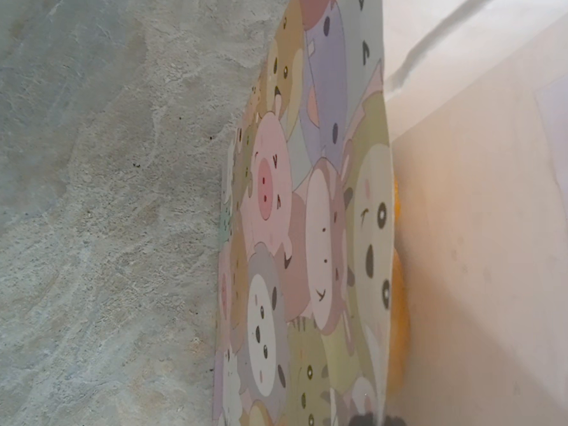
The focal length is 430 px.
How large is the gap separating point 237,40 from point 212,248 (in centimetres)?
17.2

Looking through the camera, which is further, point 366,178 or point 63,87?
point 63,87

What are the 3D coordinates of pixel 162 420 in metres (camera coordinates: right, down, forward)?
(-0.076, 0.129, 0.319)

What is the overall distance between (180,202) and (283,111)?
19.7 cm

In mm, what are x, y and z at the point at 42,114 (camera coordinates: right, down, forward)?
(-161, -66, 334)

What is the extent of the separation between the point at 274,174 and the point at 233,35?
0.244 m

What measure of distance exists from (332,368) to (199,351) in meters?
0.237

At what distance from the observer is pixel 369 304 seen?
9.2 centimetres

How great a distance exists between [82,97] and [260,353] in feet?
0.789

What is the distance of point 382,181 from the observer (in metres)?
0.088

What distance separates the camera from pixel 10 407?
0.300 meters

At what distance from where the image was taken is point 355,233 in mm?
101

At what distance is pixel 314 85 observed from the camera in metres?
0.134

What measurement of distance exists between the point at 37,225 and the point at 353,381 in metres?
0.283

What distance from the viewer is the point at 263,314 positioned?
19.3 centimetres

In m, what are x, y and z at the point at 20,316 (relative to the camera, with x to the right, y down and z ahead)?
(-0.157, 0.058, 0.310)

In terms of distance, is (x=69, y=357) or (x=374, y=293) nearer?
(x=374, y=293)

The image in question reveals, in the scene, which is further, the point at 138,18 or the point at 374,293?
the point at 138,18

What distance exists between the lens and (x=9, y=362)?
11.98 inches

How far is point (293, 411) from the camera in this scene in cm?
14.5

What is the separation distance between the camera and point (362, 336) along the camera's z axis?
0.095 m

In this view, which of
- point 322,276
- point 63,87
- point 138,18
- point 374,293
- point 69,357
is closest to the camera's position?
point 374,293

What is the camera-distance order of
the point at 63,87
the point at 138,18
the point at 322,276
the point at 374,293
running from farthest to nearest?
the point at 138,18 → the point at 63,87 → the point at 322,276 → the point at 374,293
